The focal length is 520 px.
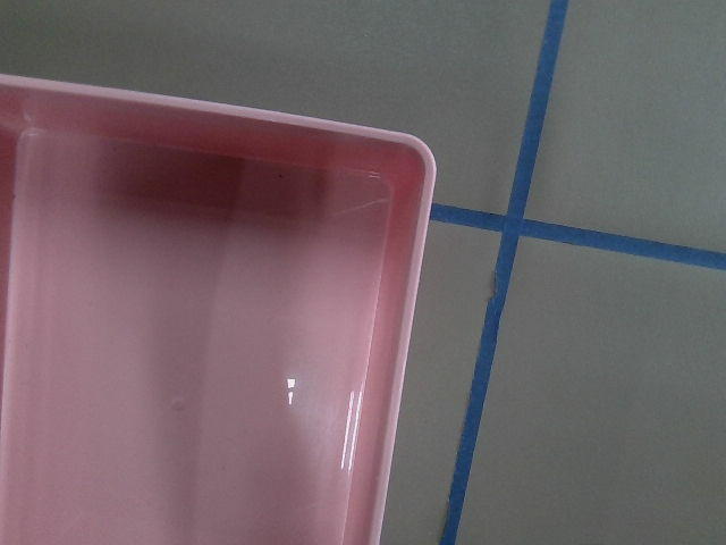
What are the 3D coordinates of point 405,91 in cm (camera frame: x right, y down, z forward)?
(2.4, -10.6, 30.9)

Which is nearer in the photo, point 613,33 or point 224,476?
point 613,33

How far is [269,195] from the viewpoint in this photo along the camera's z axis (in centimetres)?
31.3

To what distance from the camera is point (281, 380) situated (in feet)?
1.07

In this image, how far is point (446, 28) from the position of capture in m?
0.30

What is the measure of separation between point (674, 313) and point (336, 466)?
0.23 m

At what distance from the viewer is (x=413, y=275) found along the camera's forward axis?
21.7cm

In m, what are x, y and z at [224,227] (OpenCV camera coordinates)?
(-0.084, -0.026, 0.315)

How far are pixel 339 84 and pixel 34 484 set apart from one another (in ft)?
1.03

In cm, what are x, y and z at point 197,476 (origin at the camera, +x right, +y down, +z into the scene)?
(-10.6, 13.0, 33.3)

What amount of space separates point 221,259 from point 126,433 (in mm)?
126

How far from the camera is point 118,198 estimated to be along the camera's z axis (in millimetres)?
313

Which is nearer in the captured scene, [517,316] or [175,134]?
[175,134]

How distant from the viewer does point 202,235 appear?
31.5cm

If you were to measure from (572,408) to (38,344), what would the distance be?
0.34 meters

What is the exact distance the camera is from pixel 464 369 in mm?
328

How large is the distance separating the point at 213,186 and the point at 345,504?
21.4cm

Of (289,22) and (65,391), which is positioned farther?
(65,391)

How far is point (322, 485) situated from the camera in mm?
334

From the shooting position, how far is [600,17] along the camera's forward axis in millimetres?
305

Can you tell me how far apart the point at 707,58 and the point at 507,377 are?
0.735 feet
